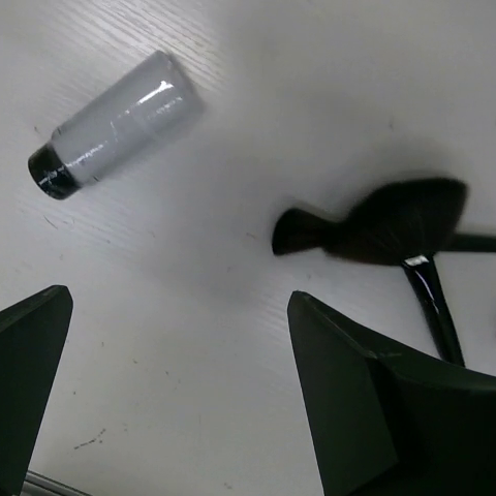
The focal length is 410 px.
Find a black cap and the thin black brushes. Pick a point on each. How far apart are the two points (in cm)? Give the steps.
Black cap: at (54, 173), depth: about 20.7 cm
Thin black brushes: at (391, 222), depth: about 20.9 cm
Difference across the image: about 17.6 cm
Depth difference = 20.9 - 20.7 = 0.2 cm
Straight-line distance = sqrt(difference across the image^2 + depth difference^2) = sqrt(17.6^2 + 0.2^2) = 17.6 cm
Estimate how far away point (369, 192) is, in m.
0.227
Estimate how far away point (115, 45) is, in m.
0.208
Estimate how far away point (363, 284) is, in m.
0.252
